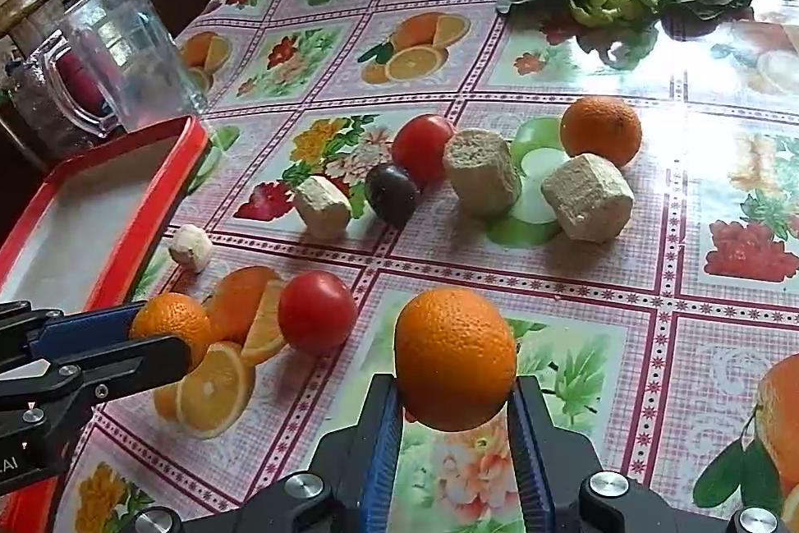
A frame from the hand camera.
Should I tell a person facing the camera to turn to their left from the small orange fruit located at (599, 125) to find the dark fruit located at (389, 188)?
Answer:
No.
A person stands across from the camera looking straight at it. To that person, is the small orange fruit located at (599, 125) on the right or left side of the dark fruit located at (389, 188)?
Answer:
Left.
